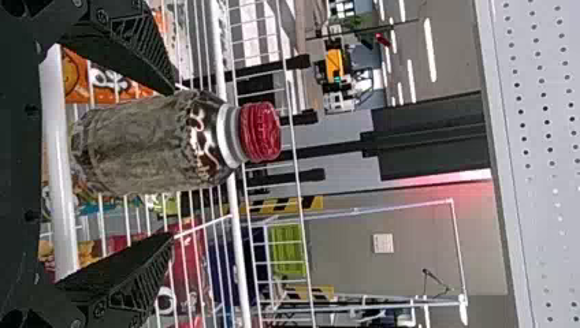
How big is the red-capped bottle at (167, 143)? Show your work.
Real size ≈ 13.3 cm
Endpoints: (72, 157), (279, 127)
Apparent size = sqrt((279 - 72)^2 + (157 - 127)^2) = 209 px
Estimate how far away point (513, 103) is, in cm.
34.4
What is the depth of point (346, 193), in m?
2.046
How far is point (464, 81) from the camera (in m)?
5.599
